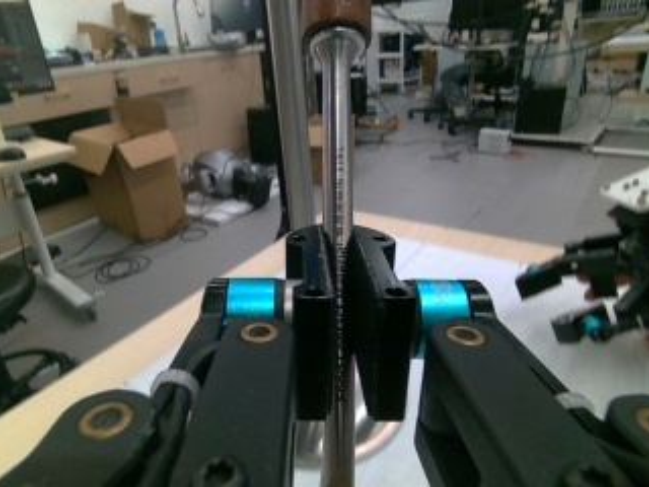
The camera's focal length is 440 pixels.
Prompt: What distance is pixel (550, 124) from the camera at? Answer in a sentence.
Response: It's roughly 340 cm from the lens.

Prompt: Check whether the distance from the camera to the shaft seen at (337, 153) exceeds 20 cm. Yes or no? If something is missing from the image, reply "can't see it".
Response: no

